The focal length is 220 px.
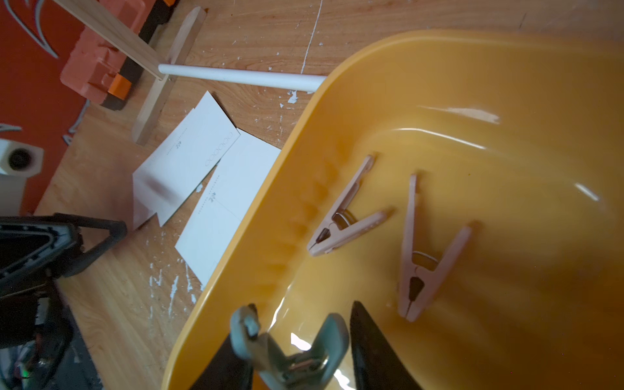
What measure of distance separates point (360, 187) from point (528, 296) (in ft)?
0.340

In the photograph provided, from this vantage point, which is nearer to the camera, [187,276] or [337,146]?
[337,146]

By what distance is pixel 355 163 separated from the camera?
16.7cm

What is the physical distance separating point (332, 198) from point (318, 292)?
2.59 inches

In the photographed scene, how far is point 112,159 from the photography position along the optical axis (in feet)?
1.236

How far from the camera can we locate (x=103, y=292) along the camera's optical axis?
290 millimetres

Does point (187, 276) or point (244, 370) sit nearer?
point (244, 370)

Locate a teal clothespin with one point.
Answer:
(270, 357)

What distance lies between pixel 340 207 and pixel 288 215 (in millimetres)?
40

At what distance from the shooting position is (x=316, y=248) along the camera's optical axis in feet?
0.510

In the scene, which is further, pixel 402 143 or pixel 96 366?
pixel 96 366

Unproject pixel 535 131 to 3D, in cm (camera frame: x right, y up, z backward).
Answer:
(11.9, 2.8, -11.2)

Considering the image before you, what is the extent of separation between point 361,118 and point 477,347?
0.138m

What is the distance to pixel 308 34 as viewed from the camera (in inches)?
9.32

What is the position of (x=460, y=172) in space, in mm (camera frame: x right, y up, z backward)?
(98, 11, -137)

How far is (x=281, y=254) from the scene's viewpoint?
15.6 cm

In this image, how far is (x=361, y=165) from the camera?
0.158m

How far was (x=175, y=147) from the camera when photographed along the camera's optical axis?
297mm
